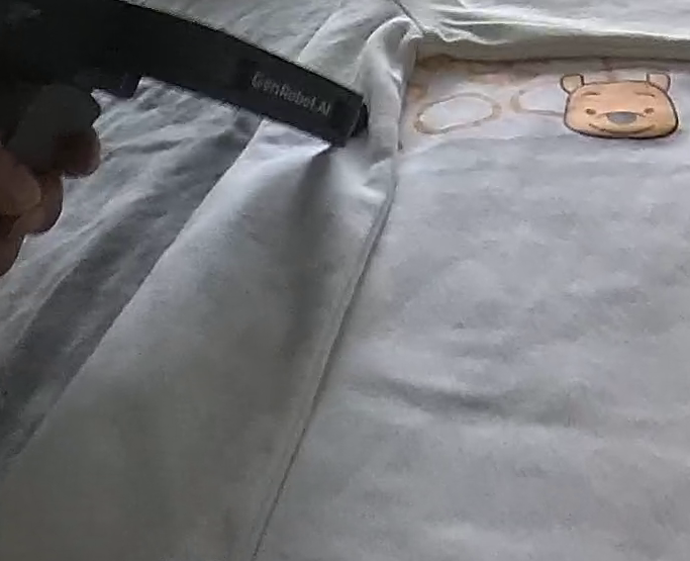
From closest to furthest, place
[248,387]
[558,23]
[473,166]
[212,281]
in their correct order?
[248,387] < [212,281] < [473,166] < [558,23]

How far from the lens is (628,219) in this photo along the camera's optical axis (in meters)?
0.231

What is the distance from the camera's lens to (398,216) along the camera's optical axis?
254mm

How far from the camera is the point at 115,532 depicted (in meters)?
0.169

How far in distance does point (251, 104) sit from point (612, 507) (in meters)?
0.146

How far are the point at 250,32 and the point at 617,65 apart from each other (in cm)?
21.3

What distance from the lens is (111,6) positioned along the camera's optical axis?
0.600ft

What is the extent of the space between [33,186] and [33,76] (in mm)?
33

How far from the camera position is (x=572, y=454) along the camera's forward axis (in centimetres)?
17.0

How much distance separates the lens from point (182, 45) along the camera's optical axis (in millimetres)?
197

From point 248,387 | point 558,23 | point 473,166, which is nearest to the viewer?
point 248,387

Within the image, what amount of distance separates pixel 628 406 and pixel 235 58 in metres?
0.140

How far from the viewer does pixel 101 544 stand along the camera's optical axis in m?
0.166

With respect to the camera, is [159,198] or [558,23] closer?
[159,198]

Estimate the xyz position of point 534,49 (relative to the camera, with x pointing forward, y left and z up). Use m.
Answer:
(0.337, -0.093, 0.110)

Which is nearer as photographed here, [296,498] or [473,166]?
[296,498]

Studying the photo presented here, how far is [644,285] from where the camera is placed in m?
0.208

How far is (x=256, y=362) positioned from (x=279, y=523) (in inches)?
2.09

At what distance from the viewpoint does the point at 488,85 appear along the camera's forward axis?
0.321 metres

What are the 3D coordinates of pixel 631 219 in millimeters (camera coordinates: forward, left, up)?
(231, -94, 22)

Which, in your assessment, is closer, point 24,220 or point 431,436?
point 431,436

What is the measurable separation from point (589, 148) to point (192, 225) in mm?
148

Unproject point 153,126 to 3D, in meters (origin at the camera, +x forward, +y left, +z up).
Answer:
(0.355, 0.091, 0.077)
